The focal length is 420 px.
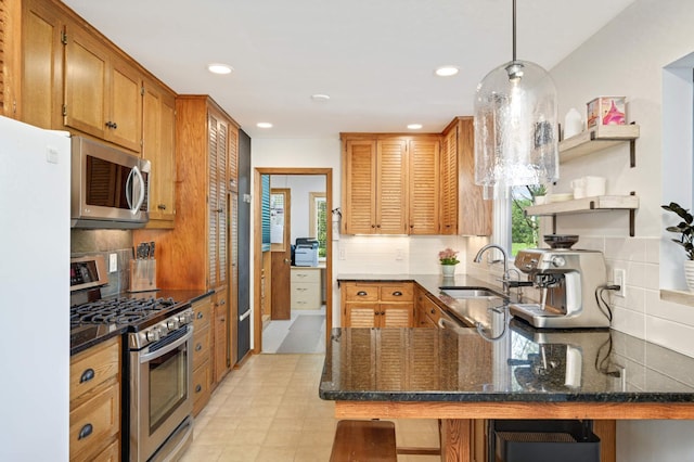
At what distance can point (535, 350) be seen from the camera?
5.30 feet

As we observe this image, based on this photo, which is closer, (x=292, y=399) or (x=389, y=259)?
(x=292, y=399)

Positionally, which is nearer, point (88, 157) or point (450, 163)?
point (88, 157)

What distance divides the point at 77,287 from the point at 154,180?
88 centimetres

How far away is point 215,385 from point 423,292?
1.95 meters

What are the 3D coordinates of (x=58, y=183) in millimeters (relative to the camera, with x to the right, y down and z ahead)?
(-945, -154, 1367)

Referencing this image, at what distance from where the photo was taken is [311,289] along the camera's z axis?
706 cm

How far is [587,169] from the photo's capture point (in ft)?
7.30

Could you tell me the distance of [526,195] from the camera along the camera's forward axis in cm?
312

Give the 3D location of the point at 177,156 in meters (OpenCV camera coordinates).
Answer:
(-1.32, -0.58, 3.26)

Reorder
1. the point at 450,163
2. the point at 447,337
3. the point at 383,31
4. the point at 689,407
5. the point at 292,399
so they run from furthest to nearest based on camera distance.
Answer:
1. the point at 450,163
2. the point at 292,399
3. the point at 383,31
4. the point at 447,337
5. the point at 689,407

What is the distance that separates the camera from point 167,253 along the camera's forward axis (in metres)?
3.25

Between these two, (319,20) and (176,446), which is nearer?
(319,20)

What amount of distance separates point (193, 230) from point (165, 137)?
722 millimetres

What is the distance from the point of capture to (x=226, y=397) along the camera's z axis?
11.4 ft

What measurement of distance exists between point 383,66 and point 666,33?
143 cm

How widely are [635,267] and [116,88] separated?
2.85 m

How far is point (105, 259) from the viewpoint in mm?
2717

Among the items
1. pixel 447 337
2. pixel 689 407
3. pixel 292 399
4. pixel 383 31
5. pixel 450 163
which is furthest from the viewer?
pixel 450 163

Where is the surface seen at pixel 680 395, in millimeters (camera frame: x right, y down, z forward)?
(975, 480, 1222)

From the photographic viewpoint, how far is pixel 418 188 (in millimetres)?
4387

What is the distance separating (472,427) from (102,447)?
5.46 feet

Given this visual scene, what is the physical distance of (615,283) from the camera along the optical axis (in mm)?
1953
